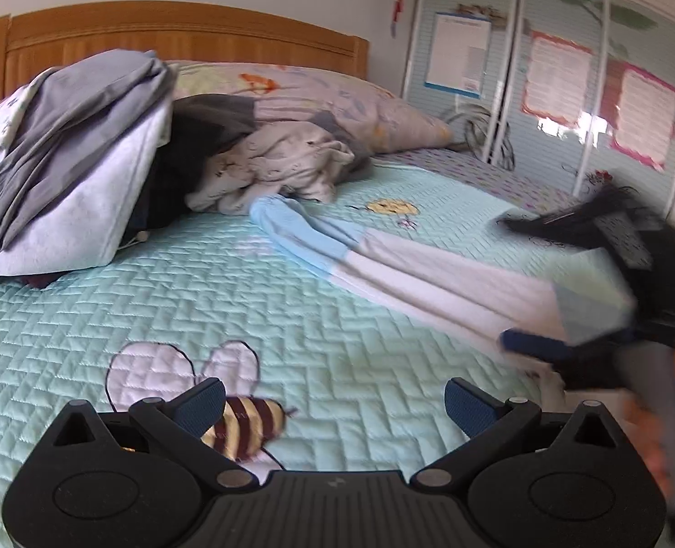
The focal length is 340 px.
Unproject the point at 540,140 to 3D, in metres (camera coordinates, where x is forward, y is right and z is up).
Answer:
(1.829, 1.321, 0.903)

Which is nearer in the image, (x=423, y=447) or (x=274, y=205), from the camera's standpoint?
(x=423, y=447)

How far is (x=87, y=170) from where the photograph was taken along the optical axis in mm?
273

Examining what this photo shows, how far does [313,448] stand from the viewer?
16.7cm

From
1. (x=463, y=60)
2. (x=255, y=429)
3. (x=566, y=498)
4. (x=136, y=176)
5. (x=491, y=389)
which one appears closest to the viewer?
(x=566, y=498)

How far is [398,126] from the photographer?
41.22 inches

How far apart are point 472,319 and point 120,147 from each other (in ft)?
1.280

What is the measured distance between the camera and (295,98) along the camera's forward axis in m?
0.734

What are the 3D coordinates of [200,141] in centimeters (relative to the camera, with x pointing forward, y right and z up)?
(39.9, -17.8, 17.7)

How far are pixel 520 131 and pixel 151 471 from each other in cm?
243.9

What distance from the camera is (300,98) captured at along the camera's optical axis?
2.446 ft

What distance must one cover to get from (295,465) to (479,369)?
0.155 meters

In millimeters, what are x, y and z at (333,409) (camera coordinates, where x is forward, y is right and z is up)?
(193, -2, -81)

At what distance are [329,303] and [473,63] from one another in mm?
2350

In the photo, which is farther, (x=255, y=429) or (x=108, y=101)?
(x=108, y=101)

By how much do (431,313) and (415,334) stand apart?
3.1cm

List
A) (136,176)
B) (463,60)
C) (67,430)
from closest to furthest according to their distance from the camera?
(67,430) < (136,176) < (463,60)

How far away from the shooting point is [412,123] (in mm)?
1139

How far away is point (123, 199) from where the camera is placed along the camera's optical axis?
0.296m

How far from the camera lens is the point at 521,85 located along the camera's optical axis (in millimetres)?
1753

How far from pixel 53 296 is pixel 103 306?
0.074 m

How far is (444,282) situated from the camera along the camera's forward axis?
1.139 ft

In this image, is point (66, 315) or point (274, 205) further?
point (274, 205)
